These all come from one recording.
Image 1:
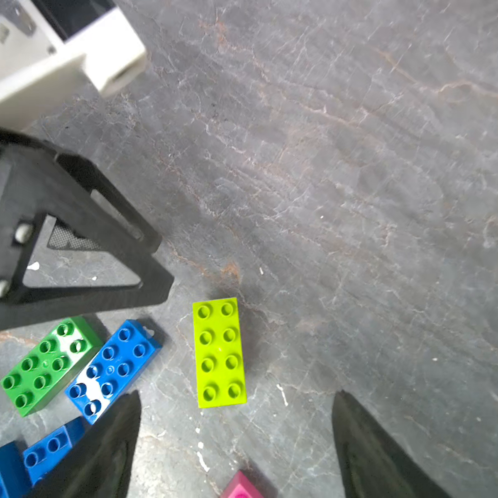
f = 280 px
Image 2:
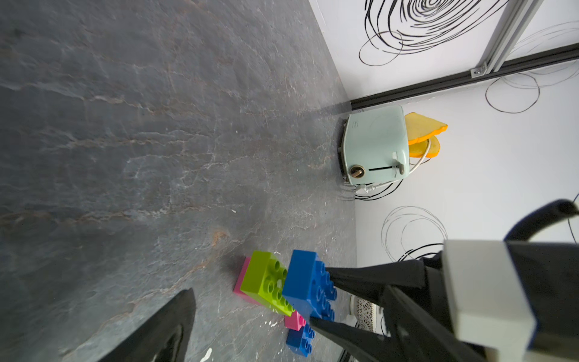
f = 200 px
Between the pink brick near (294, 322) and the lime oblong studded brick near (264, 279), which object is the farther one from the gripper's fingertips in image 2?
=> The pink brick.
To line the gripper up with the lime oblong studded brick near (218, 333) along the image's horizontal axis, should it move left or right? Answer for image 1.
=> Left.
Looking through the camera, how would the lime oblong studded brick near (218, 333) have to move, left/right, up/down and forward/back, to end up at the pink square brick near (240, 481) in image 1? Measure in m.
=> Right: 0.015m, down: 0.094m, back: 0.001m.
